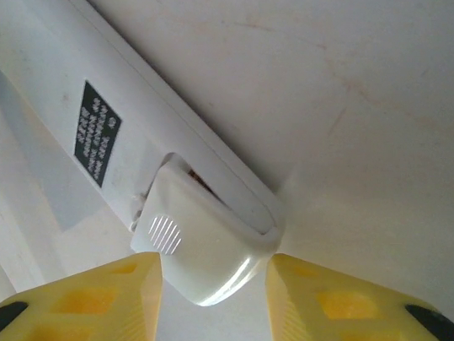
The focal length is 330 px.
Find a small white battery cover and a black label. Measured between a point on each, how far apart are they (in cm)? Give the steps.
Small white battery cover: at (194, 239), depth ≈ 8.8 cm
Black label: at (98, 133), depth ≈ 10.1 cm
Gap across the image ≈ 4.2 cm
Depth gap = 10.1 - 8.8 = 1.3 cm
Distance = √(gap across the image² + depth gap²) = √(4.2² + 1.3²) = 4.4 cm
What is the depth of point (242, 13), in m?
0.075
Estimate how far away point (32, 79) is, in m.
0.119
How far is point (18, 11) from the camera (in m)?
0.106
